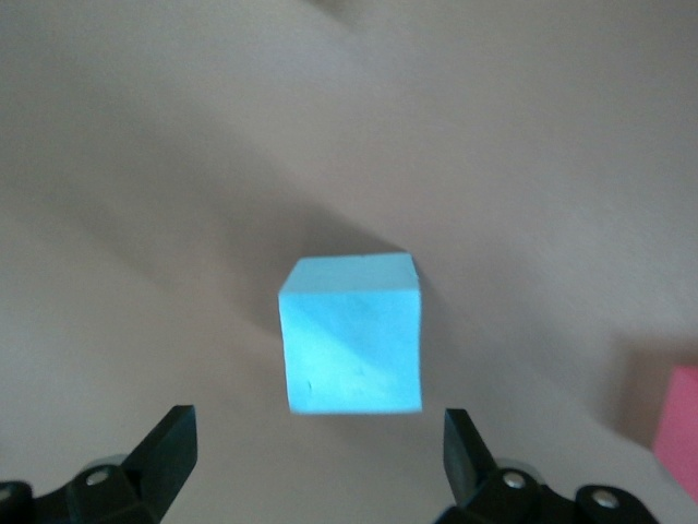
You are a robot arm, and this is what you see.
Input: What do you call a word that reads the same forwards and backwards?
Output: A palindrome
Input: What lateral and vertical jog brings the TCP onto the line toward the pink-red cube at <678, 440>? Give it in centimeters.
Output: right: 19.5 / down: 4.7
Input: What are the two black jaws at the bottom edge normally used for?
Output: They are normally used for gripping and picking up objects.
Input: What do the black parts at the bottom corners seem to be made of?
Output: They seem to be made of black plastic or metal, with shiny metal screws.
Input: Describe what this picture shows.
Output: A light blue cube sits on a plain greyish surface between two black gripper jaws, with part of a pink block at the right edge.
